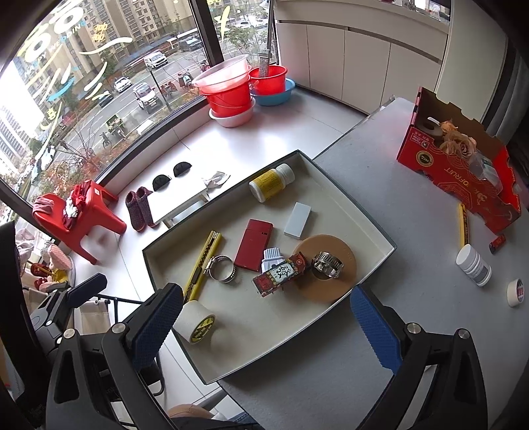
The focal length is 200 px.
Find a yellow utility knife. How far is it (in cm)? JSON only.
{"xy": [202, 265], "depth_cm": 27.3}
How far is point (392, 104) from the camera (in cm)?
40.1
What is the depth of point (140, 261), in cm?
91.8
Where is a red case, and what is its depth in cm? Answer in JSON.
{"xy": [254, 244], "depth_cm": 26.5}
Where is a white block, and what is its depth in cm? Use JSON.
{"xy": [298, 216], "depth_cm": 27.5}
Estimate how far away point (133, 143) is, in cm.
113.8
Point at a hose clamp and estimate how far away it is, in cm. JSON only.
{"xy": [223, 269], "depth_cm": 26.6}
